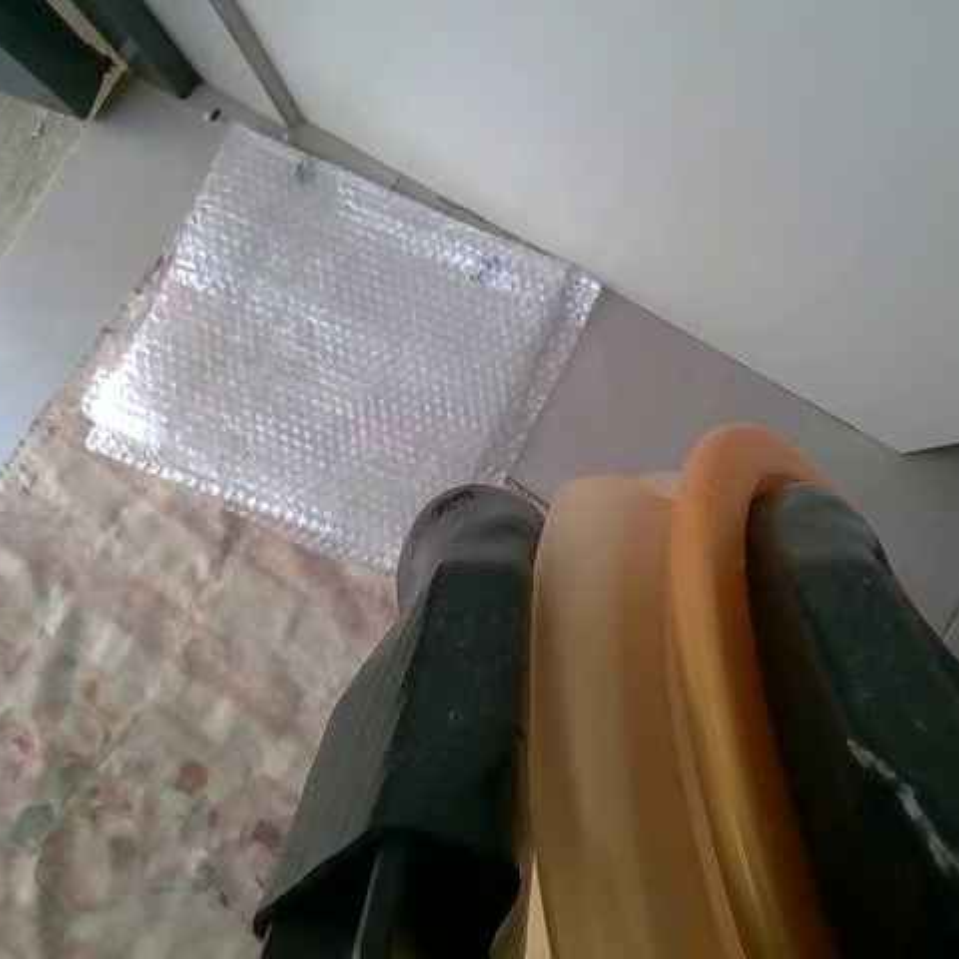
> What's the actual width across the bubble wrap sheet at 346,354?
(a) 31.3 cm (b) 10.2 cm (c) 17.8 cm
a
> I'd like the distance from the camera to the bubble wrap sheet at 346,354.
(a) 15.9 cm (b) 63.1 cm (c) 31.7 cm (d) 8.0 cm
b
